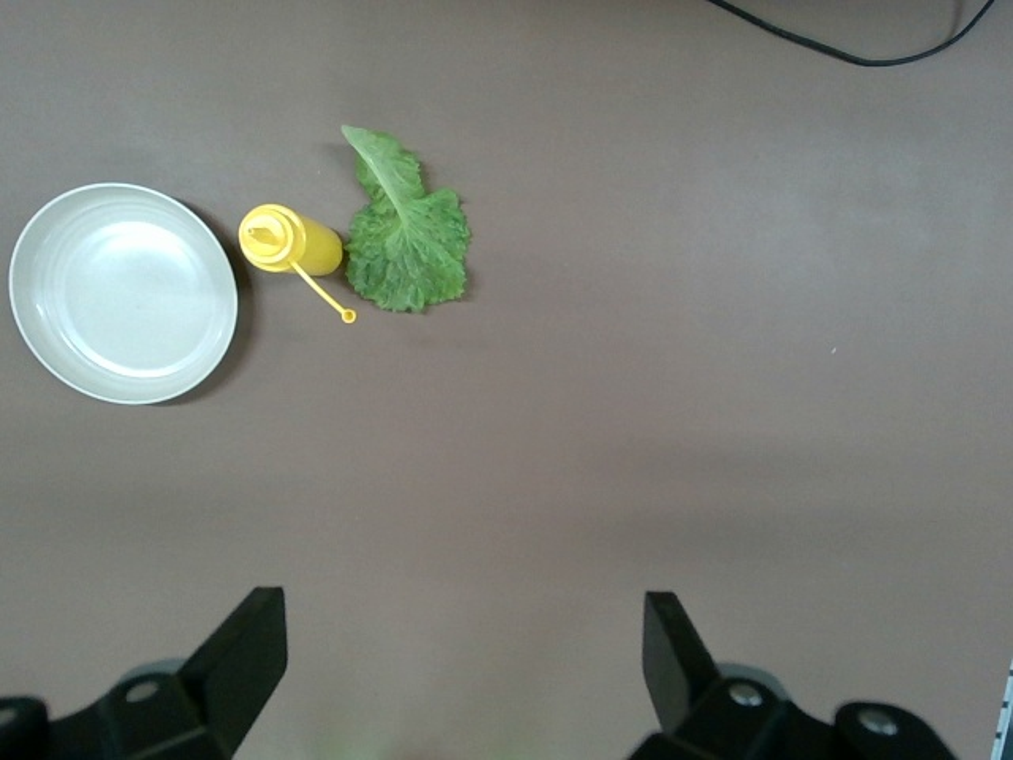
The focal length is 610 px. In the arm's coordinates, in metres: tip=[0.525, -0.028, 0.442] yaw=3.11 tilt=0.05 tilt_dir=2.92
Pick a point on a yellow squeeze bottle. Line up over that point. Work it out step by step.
Yellow squeeze bottle: at (279, 238)
Going straight down, the gripper lands at: (474, 387)
Gap right in the image ~ -0.134 m
Gap up in the image ~ 0.129 m
Image right, in the arm's axes = (cos(yaw), sin(yaw)) = (cos(3.11), sin(3.11)) = (-1.000, 0.032)
Image up, in the arm's axes = (-sin(yaw), cos(yaw)) = (-0.032, -1.000)
Move = gap right * image right + gap up * image up = -0.134 * (-1.000, 0.032) + 0.129 * (-0.032, -1.000) = (0.130, -0.133) m
Target = tip + move = (0.525, -0.028) + (0.130, -0.133) = (0.655, -0.161) m
Distance to move = sqrt(0.130**2 + (-0.133)**2) = 0.186 m
Already lined up (within 0.02 m)? 0.186 >= 0.02, so no
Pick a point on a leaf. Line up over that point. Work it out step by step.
Leaf: at (409, 238)
Going straight down, the gripper lands at: (474, 387)
Gap right in the image ~ -0.058 m
Gap up in the image ~ 0.142 m
Image right, in the arm's axes = (cos(yaw), sin(yaw)) = (cos(3.11), sin(3.11)) = (-1.000, 0.032)
Image up, in the arm's axes = (-sin(yaw), cos(yaw)) = (-0.032, -1.000)
Move = gap right * image right + gap up * image up = -0.058 * (-1.000, 0.032) + 0.142 * (-0.032, -1.000) = (0.053, -0.144) m
Target = tip + move = (0.525, -0.028) + (0.053, -0.144) = (0.578, -0.172) m
Distance to move = sqrt(0.053**2 + (-0.144)**2) = 0.153 m
Already lined up (within 0.02 m)? 0.153 >= 0.02, so no
